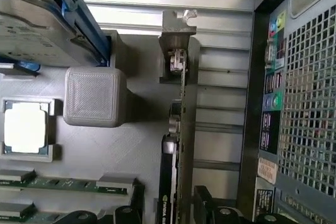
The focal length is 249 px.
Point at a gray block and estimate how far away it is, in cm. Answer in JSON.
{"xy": [94, 96], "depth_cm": 11.7}
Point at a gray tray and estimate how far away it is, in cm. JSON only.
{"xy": [120, 154], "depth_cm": 25.9}
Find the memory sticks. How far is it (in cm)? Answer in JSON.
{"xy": [57, 183], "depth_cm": 24.9}
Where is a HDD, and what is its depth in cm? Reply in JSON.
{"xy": [19, 28], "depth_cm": 15.6}
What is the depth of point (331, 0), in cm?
14.7
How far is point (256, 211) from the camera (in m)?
0.241
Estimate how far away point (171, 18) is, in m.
0.135
